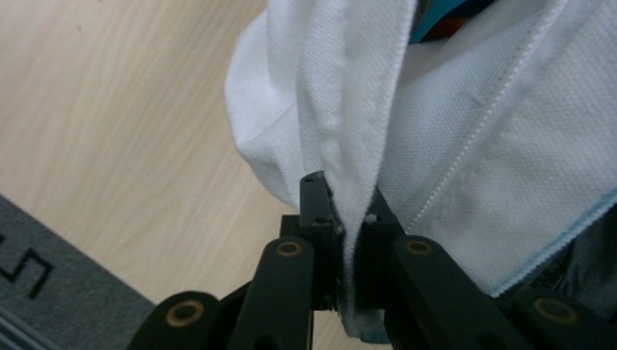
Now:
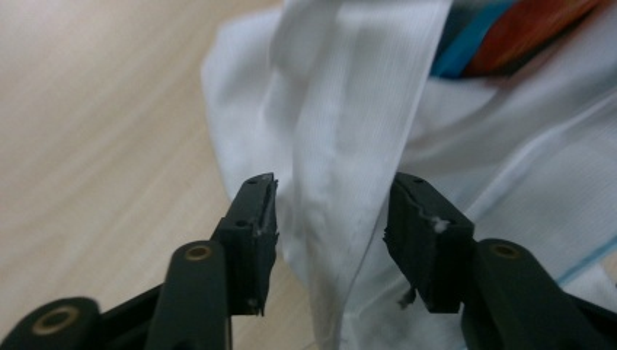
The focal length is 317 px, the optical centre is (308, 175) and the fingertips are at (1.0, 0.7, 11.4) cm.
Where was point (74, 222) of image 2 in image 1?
[183, 188]
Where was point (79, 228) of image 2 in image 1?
[187, 191]
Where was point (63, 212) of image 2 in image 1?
[174, 182]
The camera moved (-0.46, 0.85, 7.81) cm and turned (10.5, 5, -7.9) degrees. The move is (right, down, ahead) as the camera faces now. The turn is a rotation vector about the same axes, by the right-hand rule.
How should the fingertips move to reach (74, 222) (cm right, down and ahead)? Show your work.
Same point in image 1: (183, 188)
Lens distortion: small
Corrected for the turn = (183, 188) rotated by (-10.5, -5, 7.9) degrees = (142, 228)
Disparity in x = 142 - 74 = 68 px
Pixels from centre = 142 - 308 = -166 px
Depth = (focal length · move right - pixels from centre · move ahead) / disparity = (317 · (-0.46) - (-166) · 7.81) / 68 = (-145.82 - (-1296.46)) / 68 = 1150.64 / 68 = 16.9 cm
Right of the camera = (x - centre x) · depth / focal length = (74 - 308) · 16.9 / 317 = -12.5 cm
Down from the camera = (y - centre y) · depth / focal length = (222 - 175) · 16.9 / 317 = 2.5 cm
From the fingertips = (right, down, depth) - fingertips = (-12.5, 2.5, 16.9) - (1.0, 0.7, 11.4) = (-13.5, 1.8, 5.5) cm
Between the fingers? no
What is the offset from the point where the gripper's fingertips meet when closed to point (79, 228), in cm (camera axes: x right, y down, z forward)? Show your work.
Same point in image 1: (187, 191)
Lens distortion: small
Corrected for the turn = (187, 191) rotated by (-10.5, -5, 7.9) degrees = (146, 232)
Disparity in x = 146 - 79 = 67 px
Pixels from centre = 146 - 308 = -162 px
Depth = (focal length · move right - pixels from centre · move ahead) / disparity = (317 · (-0.46) - (-162) · 7.81) / 67 = (-145.82 - (-1265.22)) / 67 = 1119.4 / 67 = 16.7 cm
Right of the camera = (x - centre x) · depth / focal length = (79 - 308) · 16.7 / 317 = -12.1 cm
Down from the camera = (y - centre y) · depth / focal length = (228 - 175) · 16.7 / 317 = 2.8 cm
From the fingertips = (right, down, depth) - fingertips = (-12.1, 2.8, 16.7) - (1.0, 0.7, 11.4) = (-13.1, 2.1, 5.3) cm
Between the fingers? no
